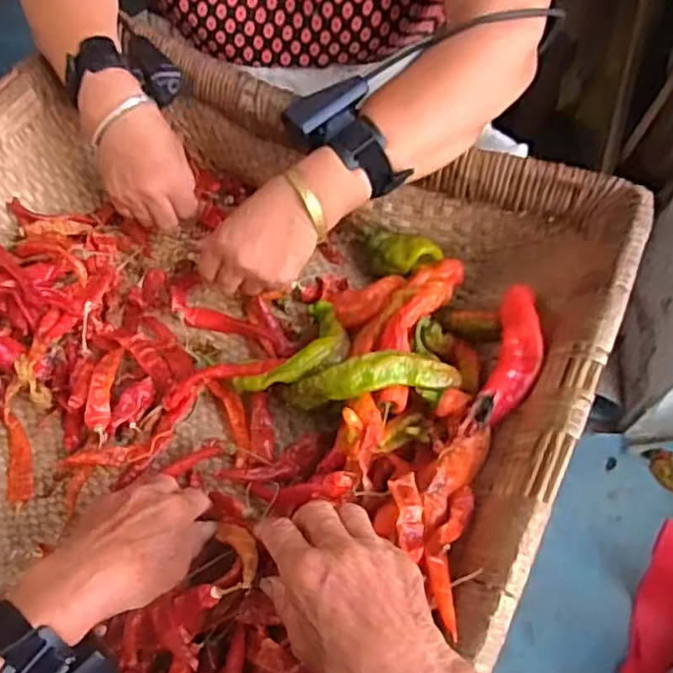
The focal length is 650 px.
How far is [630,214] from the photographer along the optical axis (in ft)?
1.88

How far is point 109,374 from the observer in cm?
52.3

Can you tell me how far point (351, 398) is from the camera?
0.51m

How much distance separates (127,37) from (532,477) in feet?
1.76

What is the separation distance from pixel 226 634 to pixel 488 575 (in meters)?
0.17

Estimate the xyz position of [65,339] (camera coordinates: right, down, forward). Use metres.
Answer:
(-0.243, 0.005, 0.551)

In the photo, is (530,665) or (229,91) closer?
(229,91)

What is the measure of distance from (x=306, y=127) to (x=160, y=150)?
0.13 m

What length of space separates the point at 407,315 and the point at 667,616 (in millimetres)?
613

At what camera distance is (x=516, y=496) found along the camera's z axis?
45.2 cm

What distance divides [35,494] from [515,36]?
539mm

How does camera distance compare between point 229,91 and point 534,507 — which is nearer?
point 534,507

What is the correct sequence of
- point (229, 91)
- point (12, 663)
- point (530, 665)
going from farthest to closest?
point (530, 665)
point (229, 91)
point (12, 663)

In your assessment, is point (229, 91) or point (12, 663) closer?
point (12, 663)

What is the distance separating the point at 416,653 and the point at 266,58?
627mm

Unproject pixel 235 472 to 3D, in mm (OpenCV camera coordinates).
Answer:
(-82, 111, 496)

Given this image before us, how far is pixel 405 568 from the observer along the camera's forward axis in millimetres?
348

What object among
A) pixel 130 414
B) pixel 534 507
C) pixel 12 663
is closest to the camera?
pixel 12 663

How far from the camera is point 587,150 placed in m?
1.37

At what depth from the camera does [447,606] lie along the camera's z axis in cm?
39.7

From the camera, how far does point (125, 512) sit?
0.38m

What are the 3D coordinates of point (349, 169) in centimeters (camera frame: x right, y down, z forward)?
(0.1, -12.6, 57.5)

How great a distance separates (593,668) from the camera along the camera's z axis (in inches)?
32.65
